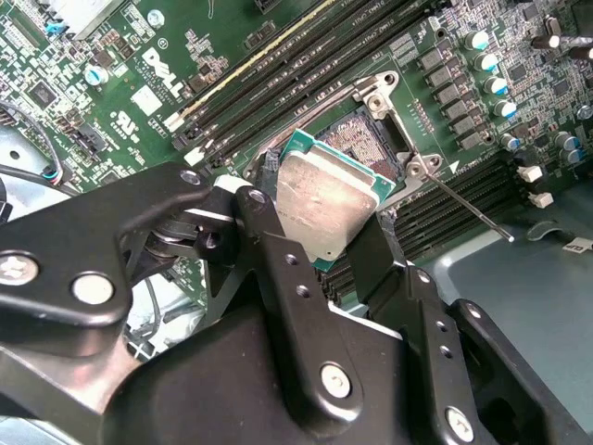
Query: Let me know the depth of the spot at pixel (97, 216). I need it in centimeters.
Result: around 7.8 centimeters
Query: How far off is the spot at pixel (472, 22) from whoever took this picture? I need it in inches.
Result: around 7.2 inches
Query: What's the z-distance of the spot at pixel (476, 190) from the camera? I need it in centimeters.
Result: around 22.4 centimeters
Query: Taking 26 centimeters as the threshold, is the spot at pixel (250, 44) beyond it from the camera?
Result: no
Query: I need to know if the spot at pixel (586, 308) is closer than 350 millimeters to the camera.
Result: yes
